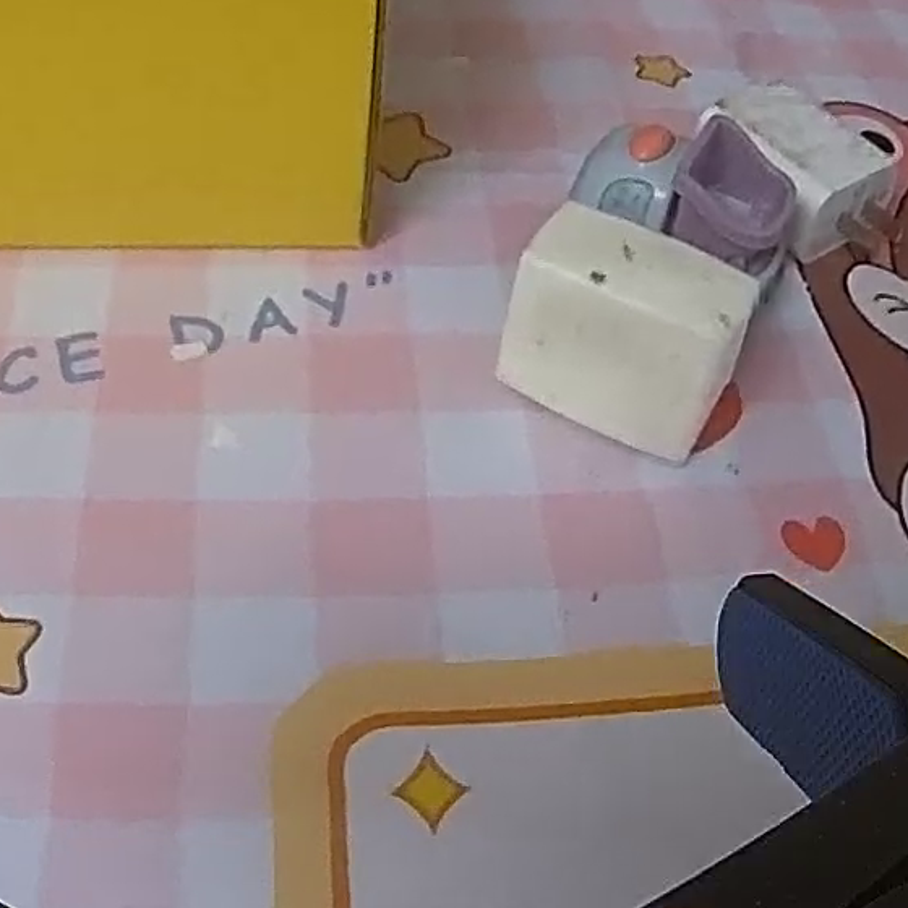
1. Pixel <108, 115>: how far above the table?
~0.047 meters.
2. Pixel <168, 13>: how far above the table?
~0.077 meters.
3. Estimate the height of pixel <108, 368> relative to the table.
~0.000 meters.
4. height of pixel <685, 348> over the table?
~0.036 meters.
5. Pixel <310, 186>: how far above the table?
~0.023 meters.
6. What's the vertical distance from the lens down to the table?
~0.224 meters.
